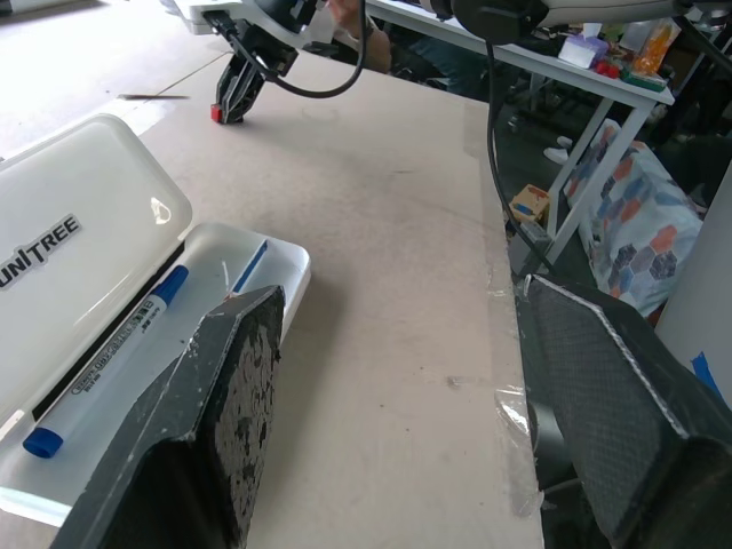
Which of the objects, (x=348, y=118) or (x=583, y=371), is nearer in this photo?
(x=583, y=371)

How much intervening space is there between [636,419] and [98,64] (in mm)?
589

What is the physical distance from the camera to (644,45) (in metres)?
1.222

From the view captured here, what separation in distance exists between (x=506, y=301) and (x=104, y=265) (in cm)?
26.8

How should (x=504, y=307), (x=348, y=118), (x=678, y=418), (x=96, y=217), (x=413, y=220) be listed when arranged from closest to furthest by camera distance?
(x=678, y=418) < (x=96, y=217) < (x=504, y=307) < (x=413, y=220) < (x=348, y=118)

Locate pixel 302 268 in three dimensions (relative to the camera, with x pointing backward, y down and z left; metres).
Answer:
(-0.304, -0.005, 0.042)

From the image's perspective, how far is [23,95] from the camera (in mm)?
404

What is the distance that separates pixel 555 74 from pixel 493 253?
104.8 cm

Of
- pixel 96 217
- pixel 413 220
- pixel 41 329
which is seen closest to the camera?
pixel 41 329

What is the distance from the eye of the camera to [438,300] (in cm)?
32.7

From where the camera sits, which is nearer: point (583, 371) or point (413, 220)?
point (583, 371)

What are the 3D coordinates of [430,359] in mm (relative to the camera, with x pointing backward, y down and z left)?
(-283, 53, -41)

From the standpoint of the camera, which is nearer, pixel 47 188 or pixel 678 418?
pixel 678 418

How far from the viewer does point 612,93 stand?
1201 millimetres

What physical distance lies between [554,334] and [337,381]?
18.1 centimetres

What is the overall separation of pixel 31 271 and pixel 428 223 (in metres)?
0.286

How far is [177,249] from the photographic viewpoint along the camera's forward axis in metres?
0.286

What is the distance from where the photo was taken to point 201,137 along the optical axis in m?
0.422

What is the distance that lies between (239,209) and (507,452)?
0.837 feet

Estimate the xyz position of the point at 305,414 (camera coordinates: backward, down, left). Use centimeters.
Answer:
(-23.6, 7.3, 3.1)

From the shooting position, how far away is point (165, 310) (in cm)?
26.4

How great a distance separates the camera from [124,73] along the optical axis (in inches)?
18.97

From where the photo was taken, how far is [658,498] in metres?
0.061
